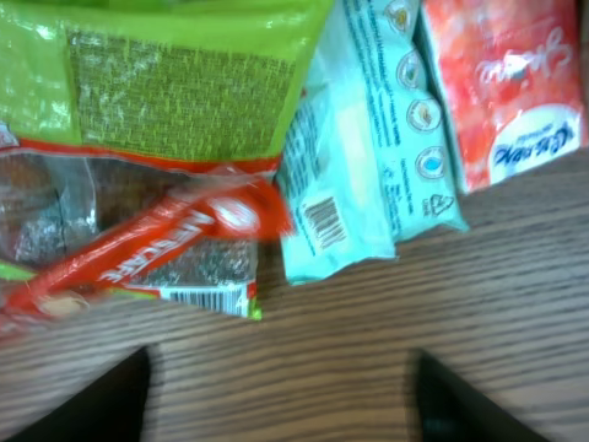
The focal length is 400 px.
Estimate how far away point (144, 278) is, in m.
0.170
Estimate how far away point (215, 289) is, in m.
0.181
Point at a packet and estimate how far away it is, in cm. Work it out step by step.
Pixel: (500, 43)
Edge pixels: (440, 97), (579, 81)
Span in pixels = sqrt((579 - 440)^2 + (97 - 81)^2) = 140 px
True span: about 4.8 cm
Depth = focal length * true span / span in pixels = 400 * 4.8 / 140 = 13.7 cm
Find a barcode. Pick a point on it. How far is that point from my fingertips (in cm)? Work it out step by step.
Where the fingertips would meet: pixel (281, 366), depth: about 9.5 cm
Barcode: pixel (323, 215), depth: about 17.1 cm
Ahead = object depth - fingertip depth = 17.1 - 9.5 = 7.6 cm
Right of the fingertips: about 1.8 cm
Down from the fingertips: about -3.7 cm
Total distance = sqrt(ahead^2 + right^2 + down^2) = sqrt(7.6^2 + 1.8^2 + (-3.7)^2) = 8.6 cm
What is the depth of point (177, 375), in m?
0.227
